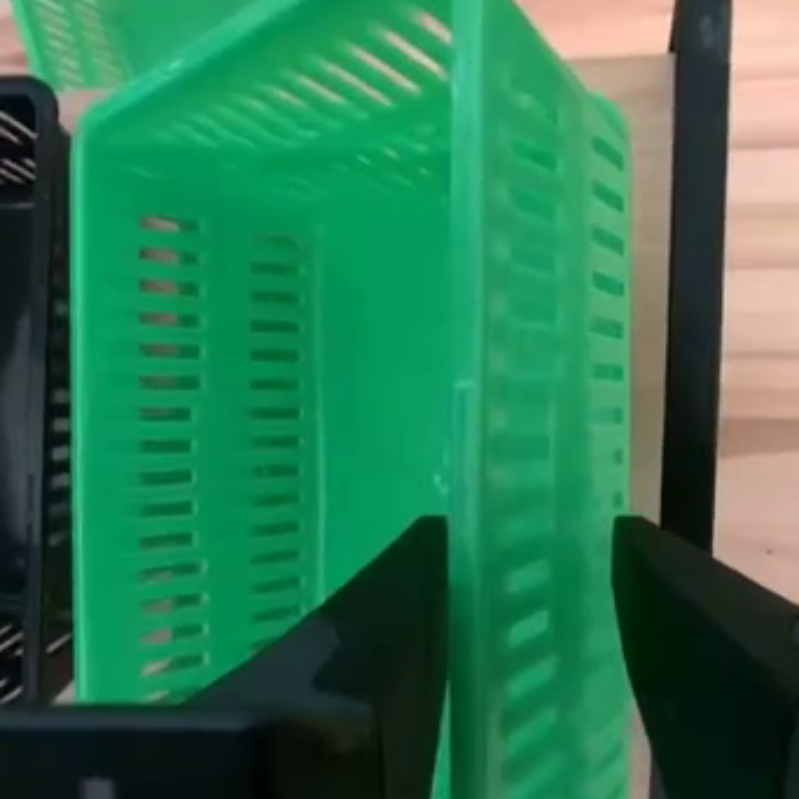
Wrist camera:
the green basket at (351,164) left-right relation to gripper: Left
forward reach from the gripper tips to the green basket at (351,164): 84 millimeters
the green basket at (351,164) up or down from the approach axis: Up
